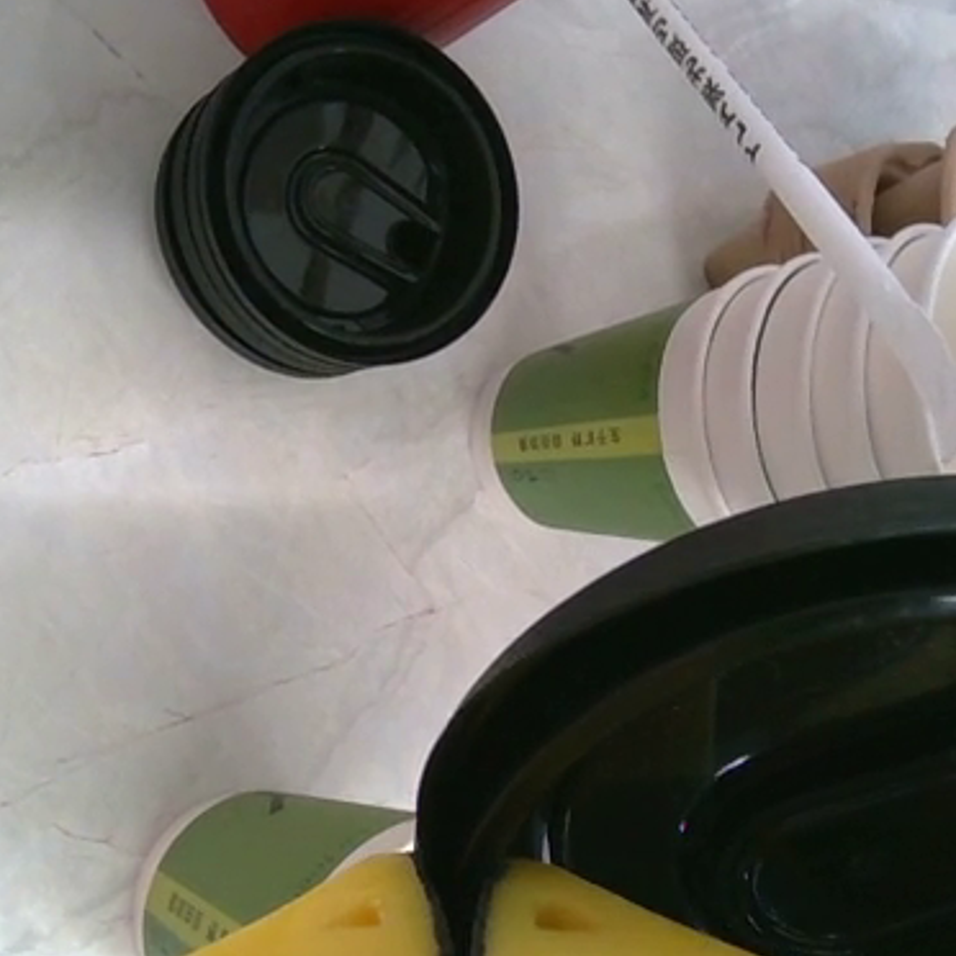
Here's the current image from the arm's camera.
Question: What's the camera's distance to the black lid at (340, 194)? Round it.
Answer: I'd estimate 0.28 m.

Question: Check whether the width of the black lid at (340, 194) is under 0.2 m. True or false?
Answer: true

